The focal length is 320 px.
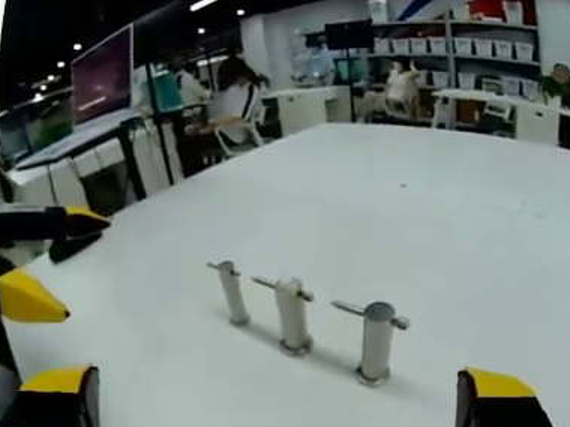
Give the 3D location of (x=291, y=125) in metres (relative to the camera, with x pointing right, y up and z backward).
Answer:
(0.088, 1.073, -3.754)

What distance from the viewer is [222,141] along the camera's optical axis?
2421mm

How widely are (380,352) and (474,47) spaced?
5.52m

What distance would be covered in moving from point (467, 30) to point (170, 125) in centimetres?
477.9

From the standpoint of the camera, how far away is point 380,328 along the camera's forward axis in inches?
6.93

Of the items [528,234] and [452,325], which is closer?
[452,325]

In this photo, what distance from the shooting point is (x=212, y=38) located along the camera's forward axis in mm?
5619

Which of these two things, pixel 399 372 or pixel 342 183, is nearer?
pixel 399 372

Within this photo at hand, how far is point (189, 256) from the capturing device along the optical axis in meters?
0.39

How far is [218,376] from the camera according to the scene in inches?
8.57

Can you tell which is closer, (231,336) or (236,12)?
(231,336)

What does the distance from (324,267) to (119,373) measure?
234 mm

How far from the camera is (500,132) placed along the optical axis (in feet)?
12.09

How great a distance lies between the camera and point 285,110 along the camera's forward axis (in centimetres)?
371.5

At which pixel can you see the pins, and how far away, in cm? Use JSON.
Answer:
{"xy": [293, 313], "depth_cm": 21.7}

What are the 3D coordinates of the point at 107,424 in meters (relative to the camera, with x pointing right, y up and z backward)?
(-0.132, -0.156, -0.171)

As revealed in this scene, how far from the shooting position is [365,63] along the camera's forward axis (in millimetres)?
4264

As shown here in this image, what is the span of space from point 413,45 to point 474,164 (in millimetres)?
5180
